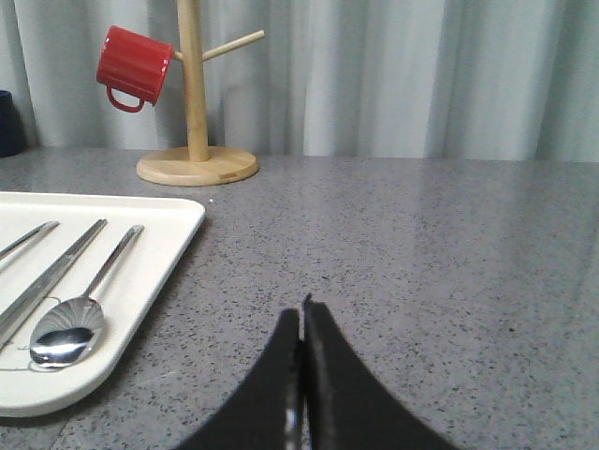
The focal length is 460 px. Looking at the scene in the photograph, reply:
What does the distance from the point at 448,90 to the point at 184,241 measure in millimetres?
456

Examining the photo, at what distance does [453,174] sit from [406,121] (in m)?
0.111

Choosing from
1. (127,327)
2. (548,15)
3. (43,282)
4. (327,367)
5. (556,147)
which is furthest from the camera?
(556,147)

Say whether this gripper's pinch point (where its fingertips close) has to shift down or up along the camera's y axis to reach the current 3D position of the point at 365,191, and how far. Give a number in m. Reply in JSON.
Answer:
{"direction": "up", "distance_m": 0.058}

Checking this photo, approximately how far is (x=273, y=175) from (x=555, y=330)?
36.1cm

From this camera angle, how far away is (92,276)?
337mm

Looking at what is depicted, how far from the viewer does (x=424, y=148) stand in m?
0.669

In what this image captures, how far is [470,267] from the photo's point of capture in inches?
14.33

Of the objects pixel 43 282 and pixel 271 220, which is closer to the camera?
pixel 43 282

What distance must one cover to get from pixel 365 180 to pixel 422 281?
0.796 ft

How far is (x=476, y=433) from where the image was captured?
214mm

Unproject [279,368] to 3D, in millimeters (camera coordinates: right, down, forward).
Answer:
(-3, 28, 84)

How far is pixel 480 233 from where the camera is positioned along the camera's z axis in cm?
42.4

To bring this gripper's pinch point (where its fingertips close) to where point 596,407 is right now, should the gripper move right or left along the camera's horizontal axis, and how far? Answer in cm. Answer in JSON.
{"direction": "right", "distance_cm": 14.6}

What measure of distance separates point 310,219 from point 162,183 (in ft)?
0.633

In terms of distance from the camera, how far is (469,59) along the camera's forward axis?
0.634 m

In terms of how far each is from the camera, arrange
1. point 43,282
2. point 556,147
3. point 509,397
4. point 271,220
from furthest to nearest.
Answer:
1. point 556,147
2. point 271,220
3. point 43,282
4. point 509,397

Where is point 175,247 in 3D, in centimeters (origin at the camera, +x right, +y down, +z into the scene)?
(-9.9, 2.8, 37.9)

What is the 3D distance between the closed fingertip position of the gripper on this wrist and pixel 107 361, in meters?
0.157

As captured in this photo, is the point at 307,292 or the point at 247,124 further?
the point at 247,124

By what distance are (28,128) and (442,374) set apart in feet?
2.166

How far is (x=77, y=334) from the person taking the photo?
0.855ft

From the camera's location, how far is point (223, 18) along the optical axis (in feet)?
2.021

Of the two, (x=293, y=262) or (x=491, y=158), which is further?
(x=491, y=158)

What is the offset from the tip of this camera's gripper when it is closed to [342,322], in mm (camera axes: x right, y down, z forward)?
(26, 36, 175)

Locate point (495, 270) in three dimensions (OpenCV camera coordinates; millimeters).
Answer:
(154, 44, 360)

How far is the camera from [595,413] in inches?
8.92
